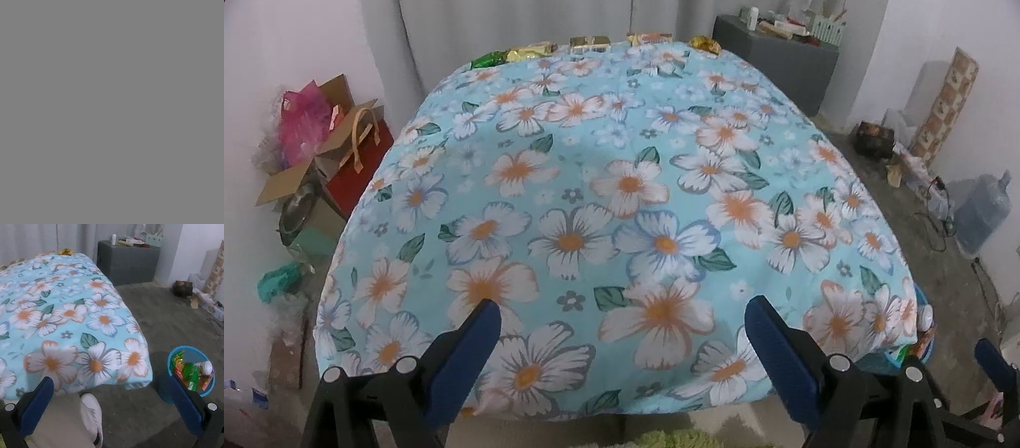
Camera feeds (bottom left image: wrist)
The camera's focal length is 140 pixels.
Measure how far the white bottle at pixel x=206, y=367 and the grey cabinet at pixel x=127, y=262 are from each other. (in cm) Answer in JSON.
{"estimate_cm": 110.6}

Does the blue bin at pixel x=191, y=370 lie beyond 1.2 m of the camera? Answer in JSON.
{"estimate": false}

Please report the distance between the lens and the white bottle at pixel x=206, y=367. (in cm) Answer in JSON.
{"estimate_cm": 50.2}

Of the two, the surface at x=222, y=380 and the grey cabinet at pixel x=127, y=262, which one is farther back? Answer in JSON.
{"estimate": "grey cabinet at pixel x=127, y=262"}

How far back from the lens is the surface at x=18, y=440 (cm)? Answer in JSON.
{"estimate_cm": 3.8}

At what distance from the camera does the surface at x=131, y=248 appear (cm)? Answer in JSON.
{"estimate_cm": 109.4}

